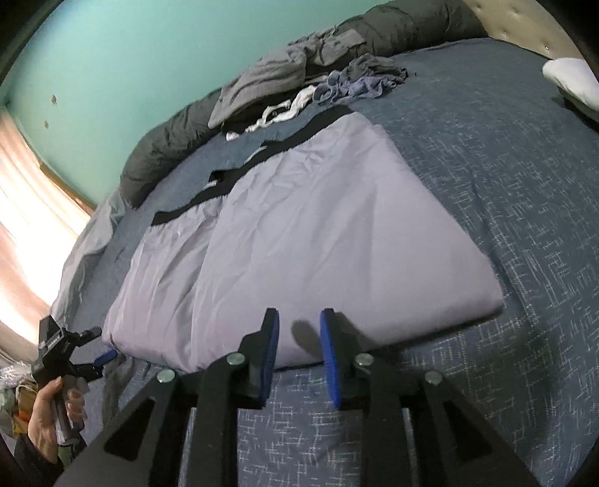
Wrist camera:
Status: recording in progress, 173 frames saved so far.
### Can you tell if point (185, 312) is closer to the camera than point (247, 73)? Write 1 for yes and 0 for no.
1

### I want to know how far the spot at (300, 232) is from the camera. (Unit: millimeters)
177

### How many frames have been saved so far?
173 frames

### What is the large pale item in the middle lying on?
It is lying on a bed with a dark blue-grey patterned cover.

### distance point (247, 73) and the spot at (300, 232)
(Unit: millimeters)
693

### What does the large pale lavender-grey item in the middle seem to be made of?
Fabric

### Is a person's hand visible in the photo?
Yes, a hand is visible at the lower left, holding a dark device.

